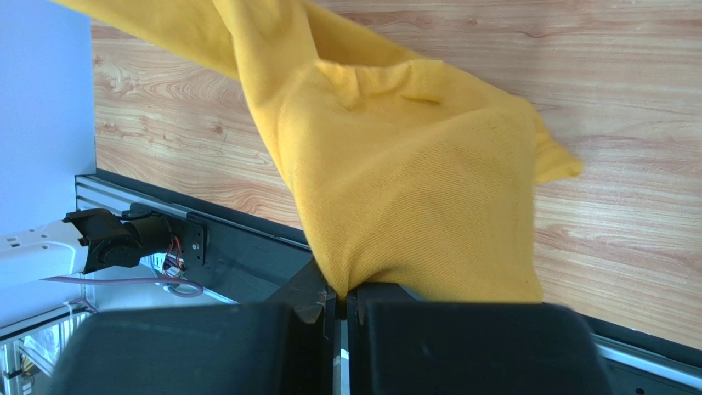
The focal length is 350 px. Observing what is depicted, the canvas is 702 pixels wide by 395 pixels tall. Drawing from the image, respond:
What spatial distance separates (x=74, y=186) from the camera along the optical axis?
75.6cm

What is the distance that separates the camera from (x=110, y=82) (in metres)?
0.65

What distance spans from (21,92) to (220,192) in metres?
0.45

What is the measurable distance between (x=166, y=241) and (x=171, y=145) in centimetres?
16.1

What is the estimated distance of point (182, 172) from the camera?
1.915 feet

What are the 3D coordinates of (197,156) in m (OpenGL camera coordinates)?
(-0.236, 0.063, -0.560)

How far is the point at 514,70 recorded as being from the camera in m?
0.33

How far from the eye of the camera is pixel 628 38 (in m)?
0.29

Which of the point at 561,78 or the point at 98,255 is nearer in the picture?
the point at 561,78

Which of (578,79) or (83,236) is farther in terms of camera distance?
(83,236)

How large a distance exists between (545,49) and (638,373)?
0.30 metres

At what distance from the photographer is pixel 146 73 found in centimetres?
59.2

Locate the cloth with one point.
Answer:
(412, 181)

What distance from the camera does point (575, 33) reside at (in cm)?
30.6

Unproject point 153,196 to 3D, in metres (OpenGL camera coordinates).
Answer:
(-0.348, 0.000, -0.636)

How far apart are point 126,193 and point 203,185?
0.21 meters

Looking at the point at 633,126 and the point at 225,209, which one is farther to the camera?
the point at 225,209

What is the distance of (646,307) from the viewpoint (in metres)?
0.31
